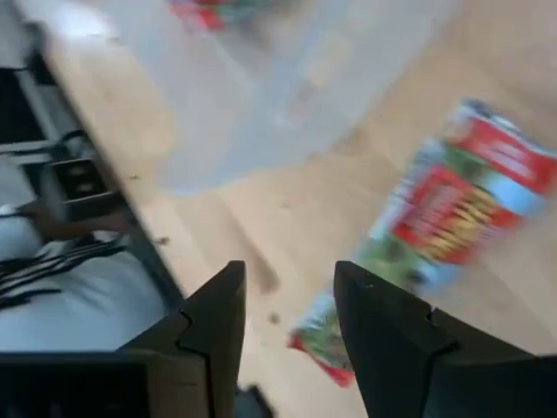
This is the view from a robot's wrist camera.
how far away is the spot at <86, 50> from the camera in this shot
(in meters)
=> About 0.321 m.
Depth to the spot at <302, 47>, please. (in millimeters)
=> About 179 mm.
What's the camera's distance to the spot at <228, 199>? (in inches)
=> About 9.2 in.
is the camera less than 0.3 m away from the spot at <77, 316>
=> No.
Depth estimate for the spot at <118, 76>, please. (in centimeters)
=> About 29.2 cm.
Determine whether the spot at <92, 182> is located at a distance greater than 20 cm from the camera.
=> Yes.
